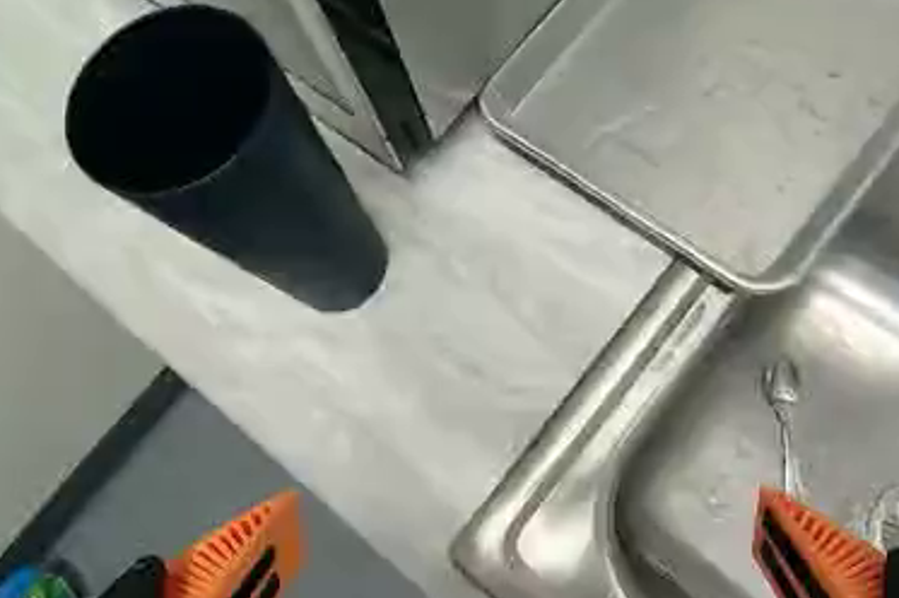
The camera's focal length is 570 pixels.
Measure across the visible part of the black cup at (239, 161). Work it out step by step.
Actual size ≈ 7.6 cm
Edge pixels: (193, 239), (285, 84)
Size in pixels = √((285 - 193)² + (239 - 84)²) = 180 px
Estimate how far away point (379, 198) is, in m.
0.398
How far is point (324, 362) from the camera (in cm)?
37.3
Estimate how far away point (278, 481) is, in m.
1.223
